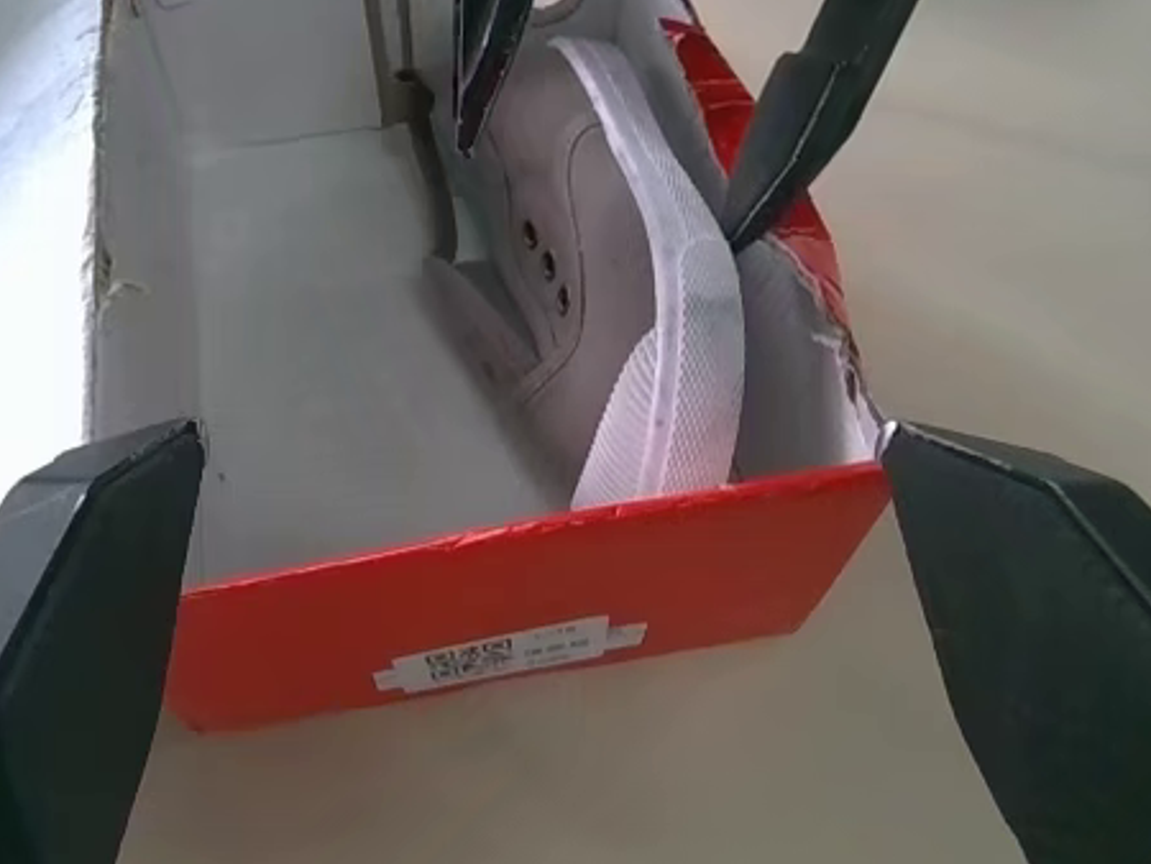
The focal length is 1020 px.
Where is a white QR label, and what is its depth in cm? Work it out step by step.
Position in the image: (574, 640)
Endpoints: (374, 680), (643, 628)
Apparent size = √((643 − 374)² + (680 − 628)²) = 274 px
Real size ≈ 5.7 cm
Depth = focal length × real size ÷ apparent size = 1020 × 5.7 ÷ 274 = 21.2 cm
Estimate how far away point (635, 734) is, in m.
0.223
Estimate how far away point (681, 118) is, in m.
0.239
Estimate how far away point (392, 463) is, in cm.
25.7
